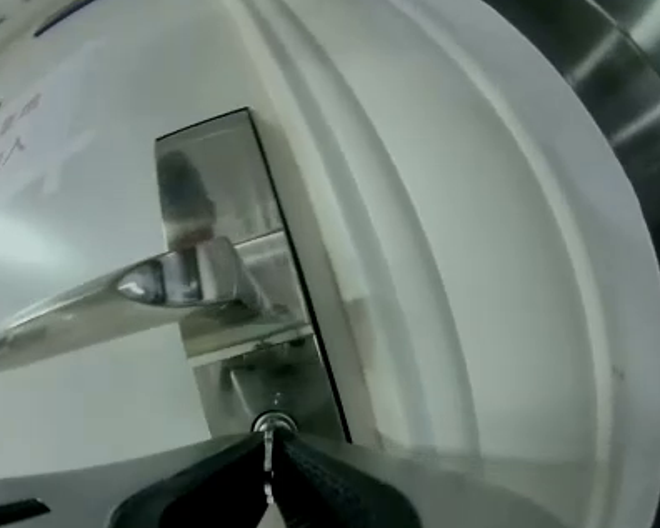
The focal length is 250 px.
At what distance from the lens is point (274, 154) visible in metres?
0.149

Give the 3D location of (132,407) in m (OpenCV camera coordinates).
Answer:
(-0.109, 0.079, 0.099)

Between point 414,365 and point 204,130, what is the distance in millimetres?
181

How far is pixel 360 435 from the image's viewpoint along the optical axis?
109 millimetres

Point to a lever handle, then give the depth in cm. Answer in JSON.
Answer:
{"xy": [119, 292], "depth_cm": 5.5}

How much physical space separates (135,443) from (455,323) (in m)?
0.178

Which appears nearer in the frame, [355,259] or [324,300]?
[355,259]

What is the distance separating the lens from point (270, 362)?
0.351ft

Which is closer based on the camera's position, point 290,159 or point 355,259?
point 355,259

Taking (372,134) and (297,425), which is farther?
(372,134)

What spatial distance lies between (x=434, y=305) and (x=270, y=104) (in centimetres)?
16.0

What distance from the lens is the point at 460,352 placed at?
9.7cm

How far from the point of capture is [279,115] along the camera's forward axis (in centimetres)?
15.6

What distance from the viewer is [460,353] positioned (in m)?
0.097

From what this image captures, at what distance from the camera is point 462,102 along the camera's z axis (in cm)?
12.0

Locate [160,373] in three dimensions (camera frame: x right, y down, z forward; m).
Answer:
(-0.090, 0.058, 0.108)

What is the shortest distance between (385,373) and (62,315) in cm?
12.0

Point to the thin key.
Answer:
[267, 448]

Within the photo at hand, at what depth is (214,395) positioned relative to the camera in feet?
0.332
